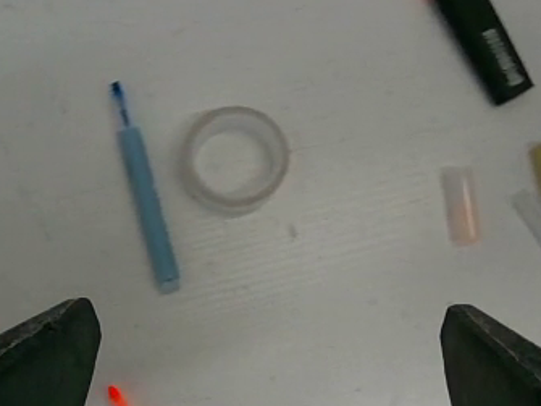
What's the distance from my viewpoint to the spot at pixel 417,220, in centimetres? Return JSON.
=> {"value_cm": 32.8}
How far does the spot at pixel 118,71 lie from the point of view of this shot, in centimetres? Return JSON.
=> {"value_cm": 32.4}
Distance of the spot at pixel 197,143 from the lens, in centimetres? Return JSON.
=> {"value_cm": 31.8}
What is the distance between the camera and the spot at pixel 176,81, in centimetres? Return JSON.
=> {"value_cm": 32.7}
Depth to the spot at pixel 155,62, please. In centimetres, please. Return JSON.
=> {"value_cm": 32.7}
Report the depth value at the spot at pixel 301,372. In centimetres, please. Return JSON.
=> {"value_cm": 30.5}
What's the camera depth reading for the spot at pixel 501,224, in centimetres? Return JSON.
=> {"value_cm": 33.4}
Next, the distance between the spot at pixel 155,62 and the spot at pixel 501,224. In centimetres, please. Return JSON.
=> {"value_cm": 19.8}
